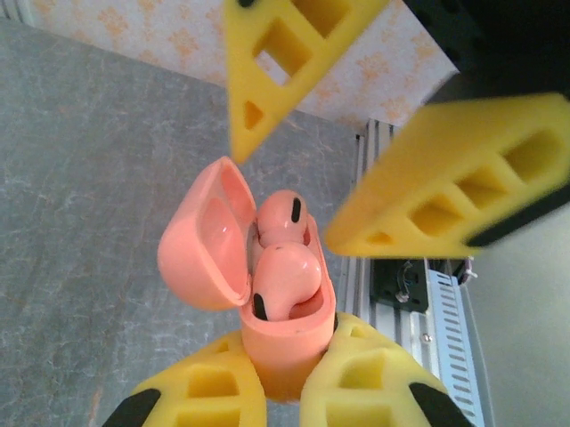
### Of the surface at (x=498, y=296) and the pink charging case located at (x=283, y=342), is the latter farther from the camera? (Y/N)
N

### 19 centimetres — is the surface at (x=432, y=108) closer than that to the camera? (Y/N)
Y

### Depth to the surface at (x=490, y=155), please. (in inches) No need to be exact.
About 3 inches from the camera.

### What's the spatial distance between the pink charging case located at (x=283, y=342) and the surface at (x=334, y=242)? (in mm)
Estimated: 38 millimetres.

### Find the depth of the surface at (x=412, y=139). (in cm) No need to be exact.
It's 11 centimetres away.

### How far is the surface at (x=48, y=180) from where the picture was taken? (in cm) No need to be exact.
The camera is 42 centimetres from the surface at (x=48, y=180).

